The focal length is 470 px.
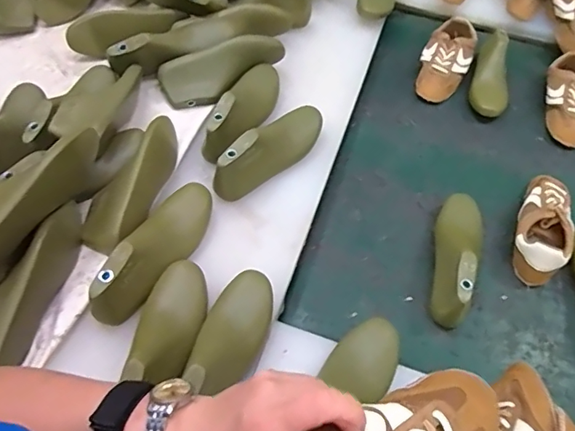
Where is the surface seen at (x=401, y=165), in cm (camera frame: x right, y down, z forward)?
(21.0, -9.1, 85.6)

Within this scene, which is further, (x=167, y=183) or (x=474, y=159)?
(x=474, y=159)

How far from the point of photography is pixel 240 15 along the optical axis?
85.8 cm

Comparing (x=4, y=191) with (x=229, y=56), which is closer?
(x=4, y=191)

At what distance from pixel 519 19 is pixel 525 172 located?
1.474 feet

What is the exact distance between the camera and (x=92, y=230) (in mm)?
638

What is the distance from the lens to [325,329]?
67.3 centimetres

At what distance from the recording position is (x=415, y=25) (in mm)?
1082

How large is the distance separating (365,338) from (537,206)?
0.386 metres

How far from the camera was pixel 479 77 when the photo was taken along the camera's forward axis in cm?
94.1

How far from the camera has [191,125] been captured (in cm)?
79.4

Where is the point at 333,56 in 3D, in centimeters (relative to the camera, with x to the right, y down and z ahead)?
(9.2, -31.6, 92.6)

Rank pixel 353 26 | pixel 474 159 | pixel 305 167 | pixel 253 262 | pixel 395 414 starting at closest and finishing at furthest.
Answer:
pixel 395 414
pixel 253 262
pixel 305 167
pixel 474 159
pixel 353 26

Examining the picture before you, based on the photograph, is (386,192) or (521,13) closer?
(386,192)

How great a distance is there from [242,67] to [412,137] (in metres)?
0.348

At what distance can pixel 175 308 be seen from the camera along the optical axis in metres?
0.589

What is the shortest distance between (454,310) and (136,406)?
457 millimetres

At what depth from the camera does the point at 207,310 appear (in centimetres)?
59.9

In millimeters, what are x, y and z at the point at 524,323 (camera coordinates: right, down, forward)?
(352, 160, 691)

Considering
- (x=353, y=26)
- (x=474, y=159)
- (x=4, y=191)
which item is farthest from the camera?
(x=353, y=26)

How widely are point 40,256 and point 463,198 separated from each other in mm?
633

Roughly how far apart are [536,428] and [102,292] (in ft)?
1.664

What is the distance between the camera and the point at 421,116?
0.933m
